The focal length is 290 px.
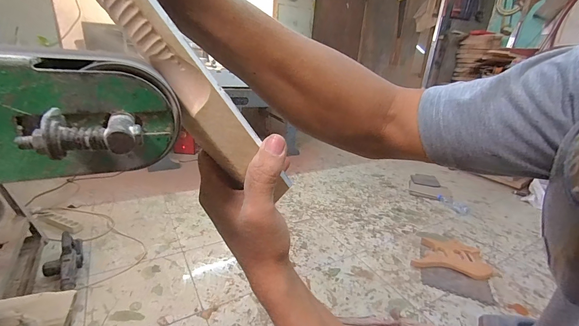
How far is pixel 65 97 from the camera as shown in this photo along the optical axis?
0.14 m

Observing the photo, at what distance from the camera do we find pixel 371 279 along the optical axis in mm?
1361

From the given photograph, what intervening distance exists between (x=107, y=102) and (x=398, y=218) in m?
1.95

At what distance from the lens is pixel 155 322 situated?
1.08 m

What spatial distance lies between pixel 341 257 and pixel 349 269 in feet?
0.28

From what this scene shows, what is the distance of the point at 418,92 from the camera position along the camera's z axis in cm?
28.7

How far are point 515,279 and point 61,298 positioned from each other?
5.826ft

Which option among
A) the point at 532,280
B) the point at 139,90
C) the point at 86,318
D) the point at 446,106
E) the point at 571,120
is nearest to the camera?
the point at 139,90

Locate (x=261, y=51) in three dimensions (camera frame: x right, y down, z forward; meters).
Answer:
(-0.023, -0.094, 0.246)

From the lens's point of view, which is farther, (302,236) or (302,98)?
(302,236)

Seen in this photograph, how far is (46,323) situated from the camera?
29.7 cm

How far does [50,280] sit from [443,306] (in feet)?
5.48

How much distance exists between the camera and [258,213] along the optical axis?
0.21m

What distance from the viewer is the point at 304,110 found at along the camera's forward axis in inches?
11.02

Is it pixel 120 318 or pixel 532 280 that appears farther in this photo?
pixel 532 280

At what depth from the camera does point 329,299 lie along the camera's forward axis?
1.24 meters

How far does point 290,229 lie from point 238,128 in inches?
58.72

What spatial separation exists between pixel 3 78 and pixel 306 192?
203.9cm

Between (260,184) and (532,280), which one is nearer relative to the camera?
(260,184)

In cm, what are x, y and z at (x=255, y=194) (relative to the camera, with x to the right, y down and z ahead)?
(-2.6, 2.3, 21.5)

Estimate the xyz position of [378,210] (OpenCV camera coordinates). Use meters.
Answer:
(0.603, 0.326, 1.960)

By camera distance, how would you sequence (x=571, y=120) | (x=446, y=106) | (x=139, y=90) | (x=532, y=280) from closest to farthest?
(x=139, y=90), (x=571, y=120), (x=446, y=106), (x=532, y=280)

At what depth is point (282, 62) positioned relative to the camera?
0.25 meters
